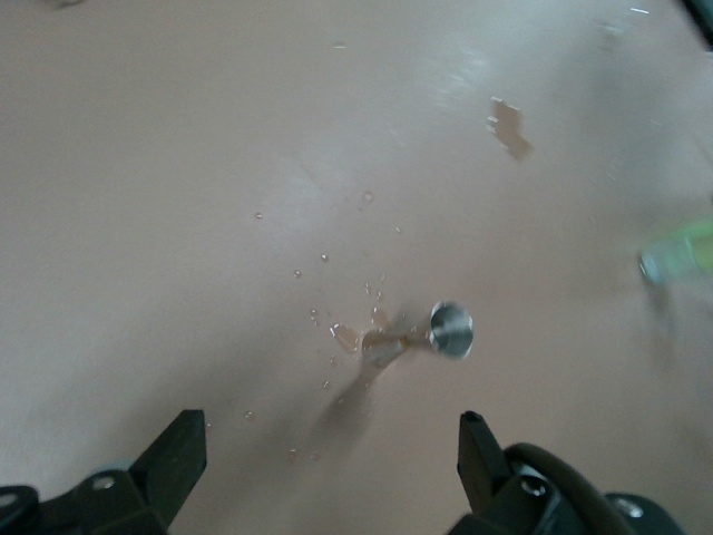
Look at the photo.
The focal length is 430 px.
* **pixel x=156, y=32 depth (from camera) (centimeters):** 43.3
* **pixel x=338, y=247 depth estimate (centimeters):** 47.2
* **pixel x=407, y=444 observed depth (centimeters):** 44.7
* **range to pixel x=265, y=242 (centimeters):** 43.0
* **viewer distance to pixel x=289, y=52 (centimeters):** 51.4
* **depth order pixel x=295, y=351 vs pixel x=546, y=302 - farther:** pixel x=546, y=302
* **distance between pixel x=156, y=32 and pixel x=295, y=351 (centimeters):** 35.0
